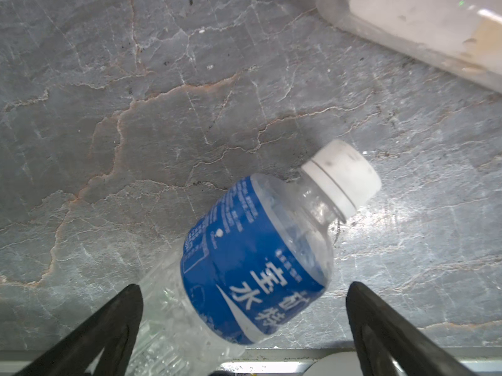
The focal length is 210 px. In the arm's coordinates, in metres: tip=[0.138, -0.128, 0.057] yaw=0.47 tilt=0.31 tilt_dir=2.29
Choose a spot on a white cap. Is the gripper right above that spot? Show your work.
White cap: pixel (338, 169)
Going straight down, the gripper lands at: (243, 299)
Gap right in the picture ≈ 0.042 m
Gap up in the picture ≈ 0.054 m
Picture right, in the arm's axes = (cos(yaw), sin(yaw)) = (cos(0.47), sin(0.47)) = (0.892, 0.453)
Picture up, in the arm's axes = (-sin(yaw), cos(yaw)) = (-0.453, 0.892)
Move = gap right × picture right + gap up × picture up = 0.042 × (0.892, 0.453) + 0.054 × (-0.453, 0.892) = (0.013, 0.067) m
Target = tip + move = (0.138, -0.128) + (0.013, 0.067) = (0.151, -0.061) m
Distance to move = √(0.013² + 0.067²) = 0.068 m
Lined up (within 0.02 m)? 0.068 ≥ 0.02, so no
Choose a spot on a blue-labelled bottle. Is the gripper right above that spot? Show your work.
Blue-labelled bottle: pixel (252, 268)
Going straight down, the gripper lands at: (243, 299)
Gap right in the picture ≈ 0.004 m
Gap up in the picture ≈ 0.021 m
Picture right, in the arm's axes = (cos(yaw), sin(yaw)) = (cos(0.47), sin(0.47)) = (0.892, 0.453)
Picture up, in the arm's axes = (-sin(yaw), cos(yaw)) = (-0.453, 0.892)
Move = gap right × picture right + gap up × picture up = 0.004 × (0.892, 0.453) + 0.021 × (-0.453, 0.892) = (-0.006, 0.021) m
Target = tip + move = (0.138, -0.128) + (-0.006, 0.021) = (0.132, -0.107) m
Distance to move = √((-0.006)² + 0.021²) = 0.022 m
Lined up (within 0.02 m)? 0.022 ≥ 0.02, so no
